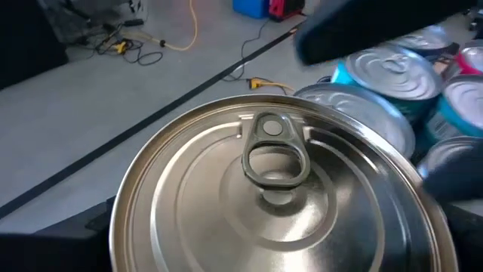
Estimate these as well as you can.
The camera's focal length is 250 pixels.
Is it an upward or downward move in the gripper's image to point at the silver lid at x=388, y=69?
up
Figure out whether the can at x=451, y=146 lies left or right of the hand.
right
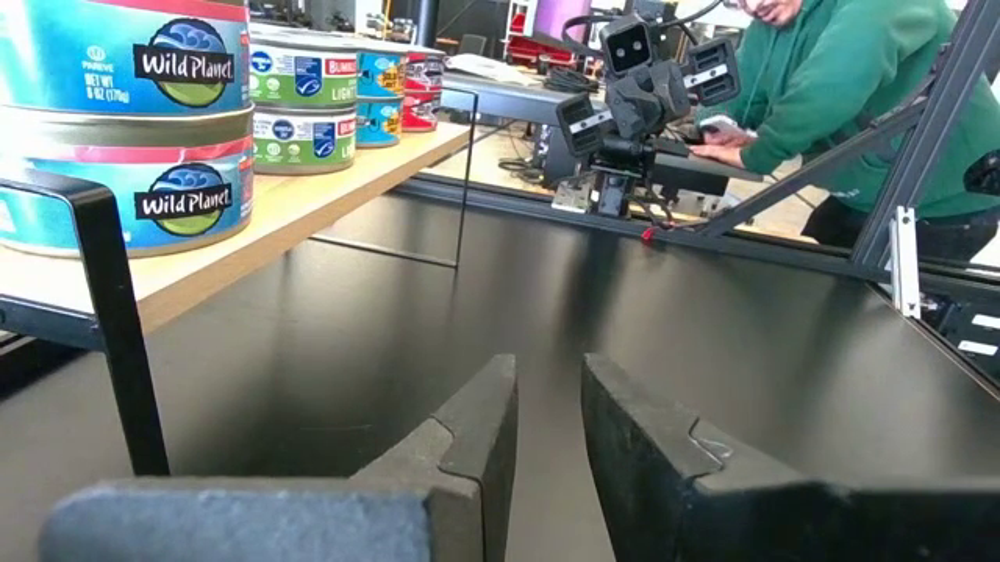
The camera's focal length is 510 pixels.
Is it an upward or downward move in the gripper's image to point at the tin at x=303, y=139?
up
Figure out whether the tin at x=303, y=139 lies left or right of the hand.
left
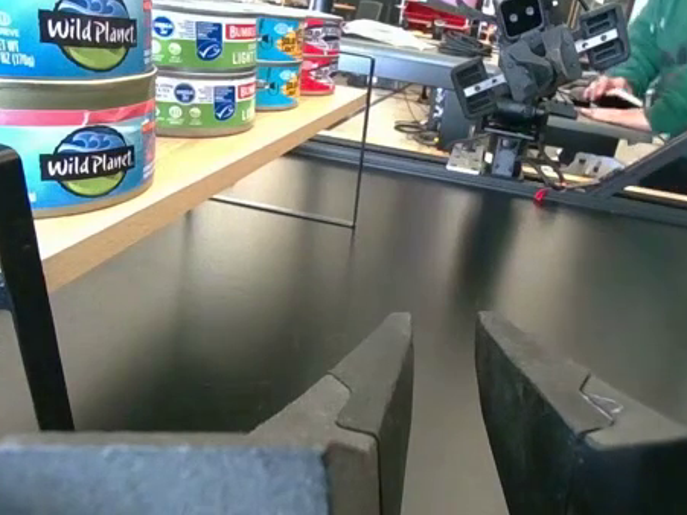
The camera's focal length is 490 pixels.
Is it an upward or downward move in the gripper's image to point at the silver-lidded can at x=204, y=101?
up
Figure out whether the tin at x=28, y=22 lies left or right of the hand.
left
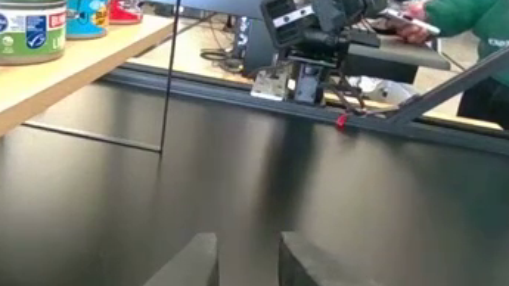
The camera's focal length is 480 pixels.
Is it an upward or downward move in the gripper's image to point at the silver-lidded can at x=16, y=30?
up
Figure out whether the silver-lidded can at x=16, y=30 lies left or right of the hand.
left
